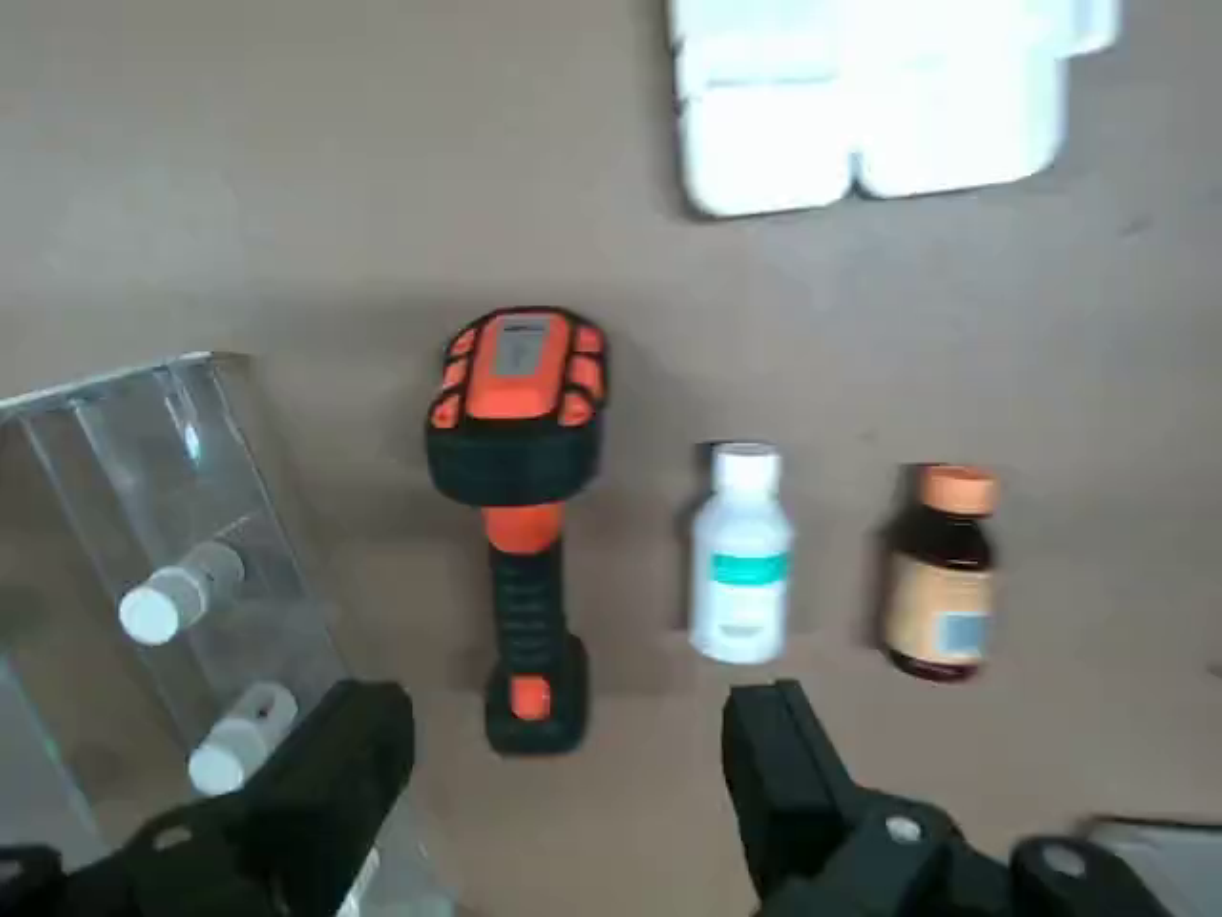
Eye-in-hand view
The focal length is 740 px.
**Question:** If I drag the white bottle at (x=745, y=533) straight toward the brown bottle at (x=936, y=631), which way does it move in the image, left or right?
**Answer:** right

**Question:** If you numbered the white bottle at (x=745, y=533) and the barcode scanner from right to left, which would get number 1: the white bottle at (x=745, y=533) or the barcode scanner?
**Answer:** the white bottle

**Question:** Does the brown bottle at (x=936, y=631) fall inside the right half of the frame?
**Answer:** yes

